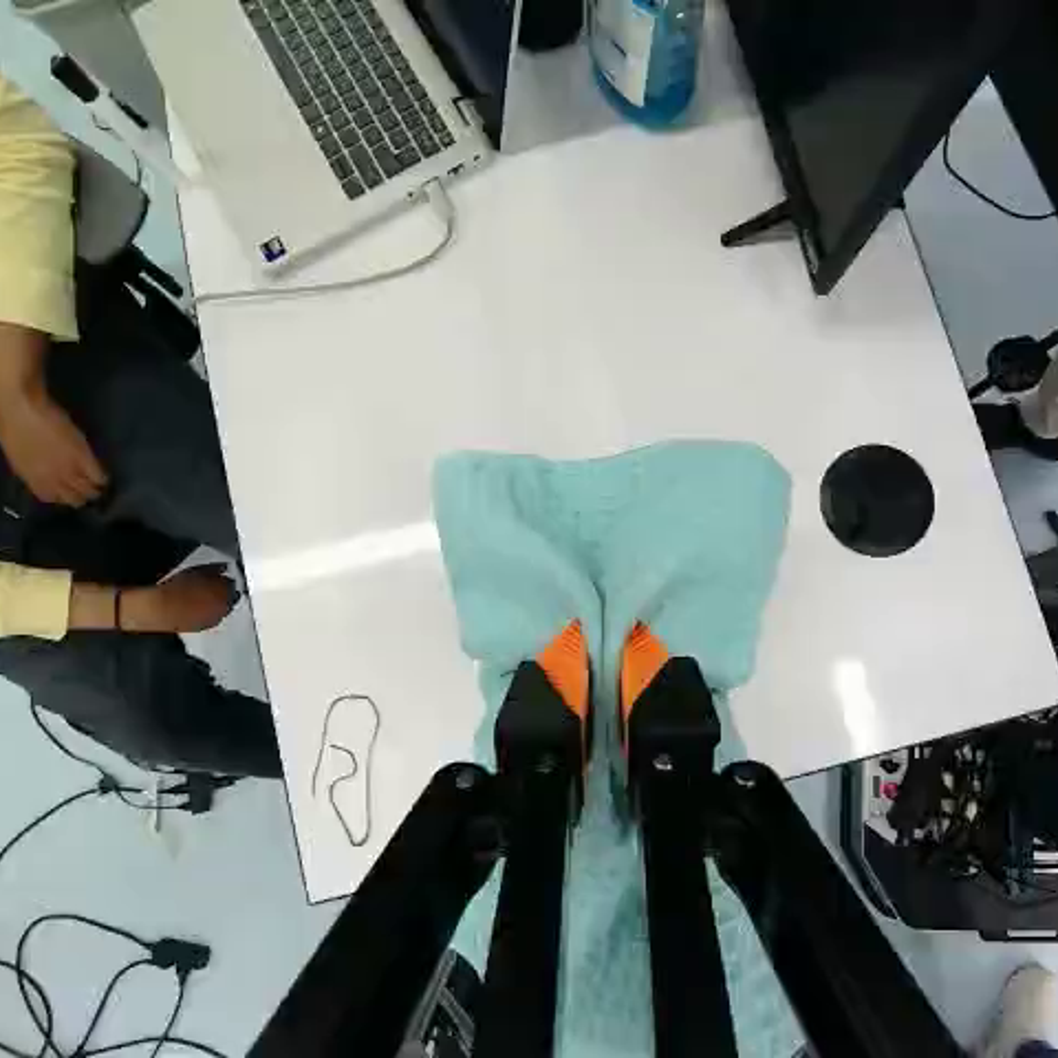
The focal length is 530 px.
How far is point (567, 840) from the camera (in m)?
0.12
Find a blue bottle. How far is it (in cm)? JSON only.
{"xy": [646, 42], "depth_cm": 37.5}
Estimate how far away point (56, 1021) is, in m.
1.12
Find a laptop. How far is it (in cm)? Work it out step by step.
Pixel: (322, 109)
Opposite edges: (188, 136), (497, 136)
Apparent span = 497 - 188 = 309 px
Real span ≈ 27.1 cm
Depth = focal length * real span / apparent span = 530 * 27.1 / 309 = 46.5 cm
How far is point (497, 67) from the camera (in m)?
0.39
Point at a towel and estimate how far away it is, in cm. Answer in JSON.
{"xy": [664, 534], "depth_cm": 21.7}
